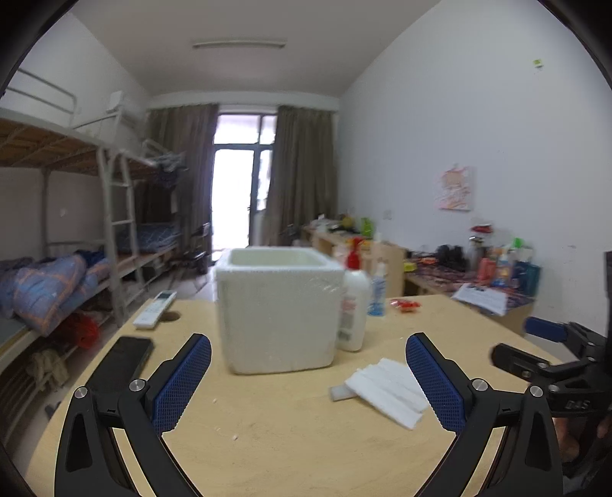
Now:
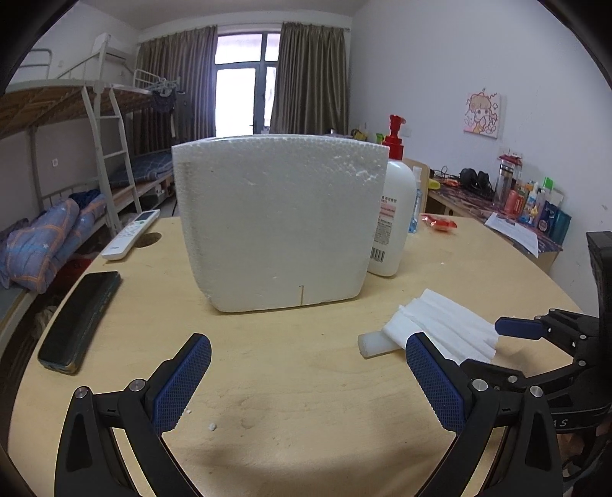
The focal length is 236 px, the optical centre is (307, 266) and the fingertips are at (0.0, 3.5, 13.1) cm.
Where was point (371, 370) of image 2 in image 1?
[337, 410]
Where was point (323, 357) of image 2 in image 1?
[304, 402]
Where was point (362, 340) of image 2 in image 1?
[331, 390]
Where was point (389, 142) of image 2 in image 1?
[350, 259]
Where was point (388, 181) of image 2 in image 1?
[349, 286]
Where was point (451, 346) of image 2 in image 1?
[395, 393]
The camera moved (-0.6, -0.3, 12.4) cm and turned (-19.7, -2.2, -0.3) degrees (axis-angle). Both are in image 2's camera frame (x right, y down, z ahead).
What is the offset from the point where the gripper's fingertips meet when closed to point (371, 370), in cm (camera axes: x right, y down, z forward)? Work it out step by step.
Same point in image 1: (337, 410)
Lens distortion: too large to triangulate
Depth ≈ 17.9 cm
Right of the camera ≈ 5.3 cm
Down from the camera ≈ 8.7 cm
Offset = (right, down, depth) - fingertips = (5.3, 8.7, 17.9) - (0.0, 3.5, 13.1) = (5.3, 5.2, 4.8) cm
Between the fingers? no
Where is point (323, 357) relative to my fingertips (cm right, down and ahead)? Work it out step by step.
Same point in image 1: (304, 402)
Lens distortion: too large to triangulate
Depth ≈ 19.0 cm
Right of the camera ≈ 1.3 cm
Down from the camera ≈ 7.7 cm
Offset = (right, down, depth) - fingertips = (1.3, 7.7, 19.0) - (0.0, 3.5, 13.1) = (1.3, 4.2, 5.9) cm
Between the fingers? no
